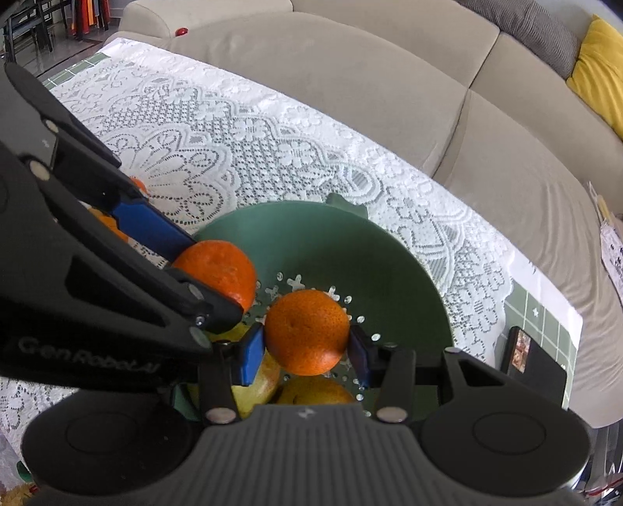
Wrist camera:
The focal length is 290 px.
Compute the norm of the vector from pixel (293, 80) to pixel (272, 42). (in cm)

19.9 centimetres

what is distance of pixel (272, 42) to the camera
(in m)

0.533 metres

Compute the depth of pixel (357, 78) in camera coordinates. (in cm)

51.0 centimetres

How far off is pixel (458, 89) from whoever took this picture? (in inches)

26.1 inches

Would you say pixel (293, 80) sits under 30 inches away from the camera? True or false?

True

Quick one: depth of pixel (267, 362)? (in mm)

172 millimetres

